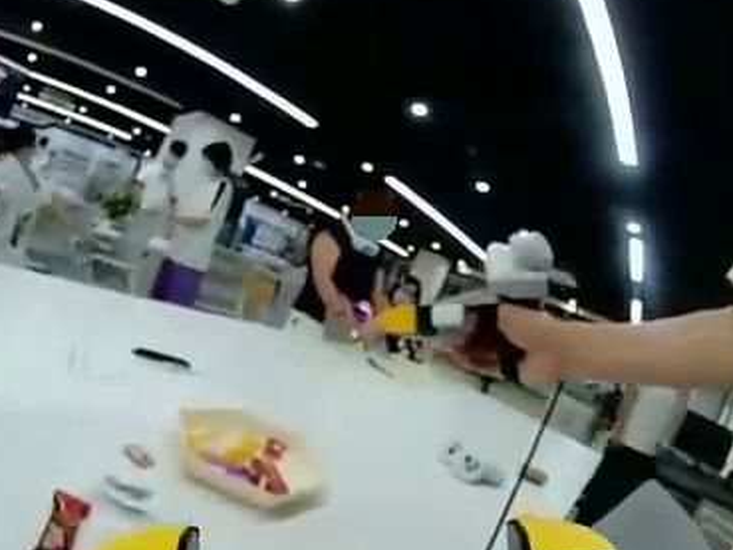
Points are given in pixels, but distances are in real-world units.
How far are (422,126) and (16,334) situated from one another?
411.4 centimetres

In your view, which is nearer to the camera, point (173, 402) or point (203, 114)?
point (173, 402)

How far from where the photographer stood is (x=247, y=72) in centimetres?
374.1

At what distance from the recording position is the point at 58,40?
12.130 feet

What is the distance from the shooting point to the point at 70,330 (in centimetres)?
64.2

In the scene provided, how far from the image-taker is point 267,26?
3.20 metres

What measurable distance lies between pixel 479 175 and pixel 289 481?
4.56 m

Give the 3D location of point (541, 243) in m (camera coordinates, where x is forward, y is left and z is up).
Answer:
(0.424, -0.187, 0.038)

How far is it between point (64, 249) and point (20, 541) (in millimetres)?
2717

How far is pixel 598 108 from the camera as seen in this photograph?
2678mm

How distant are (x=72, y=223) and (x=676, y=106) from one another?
13.403ft

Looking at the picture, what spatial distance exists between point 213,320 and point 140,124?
5.01 m

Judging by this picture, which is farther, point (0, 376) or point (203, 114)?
point (203, 114)

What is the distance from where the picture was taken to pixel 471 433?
114.1 cm

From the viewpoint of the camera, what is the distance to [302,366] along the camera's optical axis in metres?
1.14

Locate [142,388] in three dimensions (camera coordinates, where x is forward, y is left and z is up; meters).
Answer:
(0.572, 0.350, -0.169)

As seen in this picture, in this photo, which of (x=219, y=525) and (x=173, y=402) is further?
(x=173, y=402)

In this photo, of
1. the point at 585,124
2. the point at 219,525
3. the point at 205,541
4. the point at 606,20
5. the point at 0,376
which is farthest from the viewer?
the point at 585,124

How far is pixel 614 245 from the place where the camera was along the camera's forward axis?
4393mm

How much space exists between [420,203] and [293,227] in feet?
5.30

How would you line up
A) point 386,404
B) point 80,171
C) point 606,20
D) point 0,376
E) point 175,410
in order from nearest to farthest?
point 0,376
point 175,410
point 386,404
point 606,20
point 80,171

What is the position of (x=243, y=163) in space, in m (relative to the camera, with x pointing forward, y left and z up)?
(5.161, 1.562, 1.466)

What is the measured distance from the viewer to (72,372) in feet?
1.65
